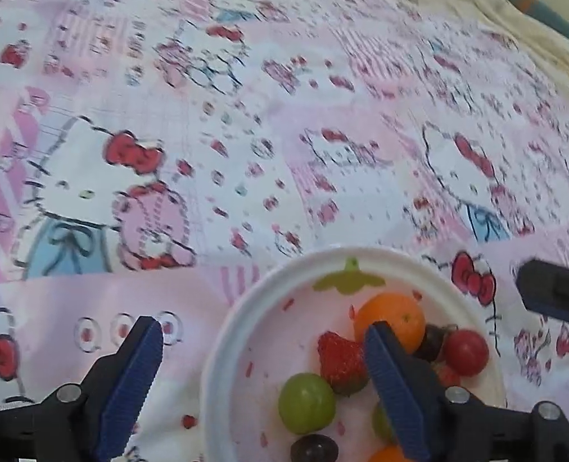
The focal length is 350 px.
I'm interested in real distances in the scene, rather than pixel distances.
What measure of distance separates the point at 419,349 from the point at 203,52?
0.32 m

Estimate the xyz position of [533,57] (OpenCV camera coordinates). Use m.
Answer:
(0.661, -0.451, 0.646)

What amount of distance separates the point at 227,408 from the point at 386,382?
0.303ft

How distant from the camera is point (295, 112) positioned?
29.7 cm

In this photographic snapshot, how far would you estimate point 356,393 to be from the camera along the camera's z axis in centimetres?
18.9

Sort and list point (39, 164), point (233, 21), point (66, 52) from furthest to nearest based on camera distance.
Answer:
1. point (233, 21)
2. point (66, 52)
3. point (39, 164)

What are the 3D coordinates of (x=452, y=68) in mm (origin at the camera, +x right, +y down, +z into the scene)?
(258, -244, 440)

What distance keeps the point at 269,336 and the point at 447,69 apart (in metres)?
0.46

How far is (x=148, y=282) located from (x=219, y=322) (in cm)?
4.4

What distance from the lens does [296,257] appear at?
199 millimetres

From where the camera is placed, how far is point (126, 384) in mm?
78

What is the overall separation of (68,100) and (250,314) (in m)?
0.22

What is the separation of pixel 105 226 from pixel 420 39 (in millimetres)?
528

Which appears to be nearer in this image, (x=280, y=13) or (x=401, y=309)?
(x=401, y=309)

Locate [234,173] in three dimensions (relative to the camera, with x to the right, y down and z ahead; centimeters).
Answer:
(-3.5, -4.0, 23.6)

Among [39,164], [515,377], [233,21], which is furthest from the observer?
[233,21]

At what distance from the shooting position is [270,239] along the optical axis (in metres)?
0.21

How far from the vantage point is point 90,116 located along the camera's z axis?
0.23 meters

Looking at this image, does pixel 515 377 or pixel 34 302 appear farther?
pixel 515 377

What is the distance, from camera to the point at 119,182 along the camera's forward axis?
20.1 cm

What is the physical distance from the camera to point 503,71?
0.55m

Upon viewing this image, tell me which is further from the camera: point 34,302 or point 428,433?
point 34,302

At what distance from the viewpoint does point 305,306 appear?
0.20 m
